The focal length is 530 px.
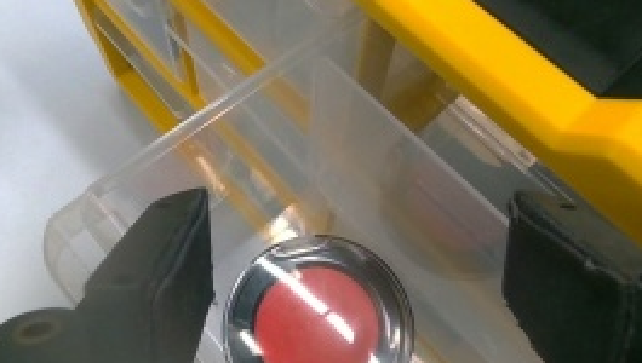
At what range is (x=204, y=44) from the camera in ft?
0.799

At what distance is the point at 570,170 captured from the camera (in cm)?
10.3

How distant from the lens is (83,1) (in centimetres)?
36.8

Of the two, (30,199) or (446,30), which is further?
(30,199)

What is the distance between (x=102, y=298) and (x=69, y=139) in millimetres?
421

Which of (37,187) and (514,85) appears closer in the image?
(514,85)

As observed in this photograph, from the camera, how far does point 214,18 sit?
0.758 feet

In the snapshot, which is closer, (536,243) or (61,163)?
(536,243)

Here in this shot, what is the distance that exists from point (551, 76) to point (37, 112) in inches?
17.65

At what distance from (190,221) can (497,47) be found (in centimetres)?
7.5

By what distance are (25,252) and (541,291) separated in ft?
1.336

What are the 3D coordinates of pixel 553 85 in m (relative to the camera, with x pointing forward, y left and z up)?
(0.112, -0.049, 0.020)

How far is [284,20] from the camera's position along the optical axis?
0.184m

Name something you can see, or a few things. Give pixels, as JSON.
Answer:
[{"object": "disc", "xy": [321, 330]}]

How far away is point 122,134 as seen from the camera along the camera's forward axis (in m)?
0.447

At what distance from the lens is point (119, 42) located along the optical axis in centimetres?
36.9

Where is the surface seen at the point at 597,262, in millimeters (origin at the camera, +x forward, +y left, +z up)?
(73, -38, -11)

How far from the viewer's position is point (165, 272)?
0.242ft
